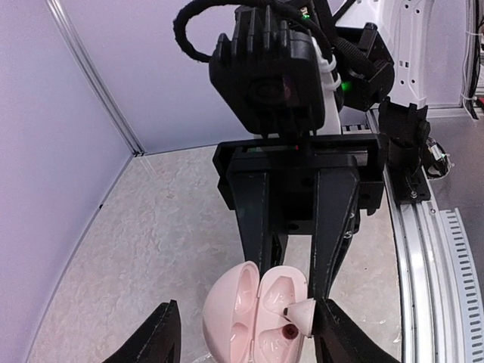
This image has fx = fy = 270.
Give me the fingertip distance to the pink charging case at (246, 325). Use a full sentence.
The straight-line distance between the gripper tips and the pink charging case at (246, 325) is 0.2 in.

